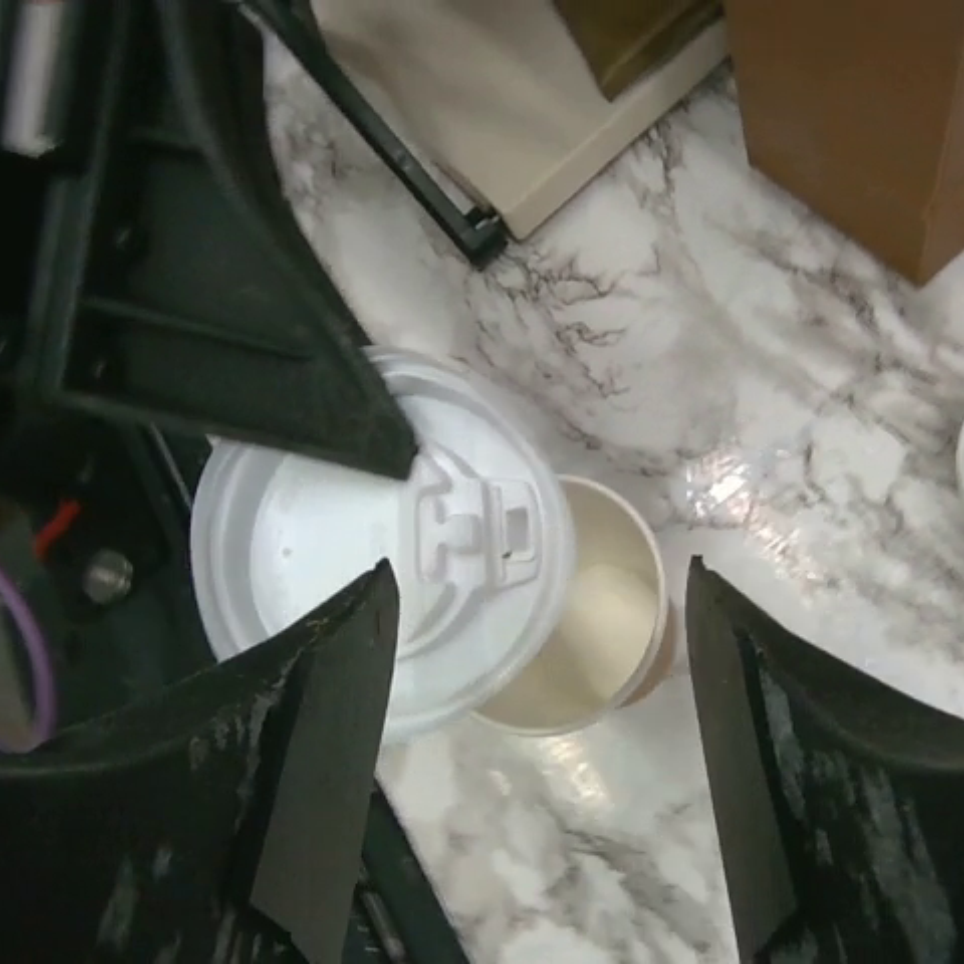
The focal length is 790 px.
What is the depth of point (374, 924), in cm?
34.4
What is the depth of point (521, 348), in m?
0.406
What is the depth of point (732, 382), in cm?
36.6
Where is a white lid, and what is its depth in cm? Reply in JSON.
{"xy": [474, 533], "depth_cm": 18.9}
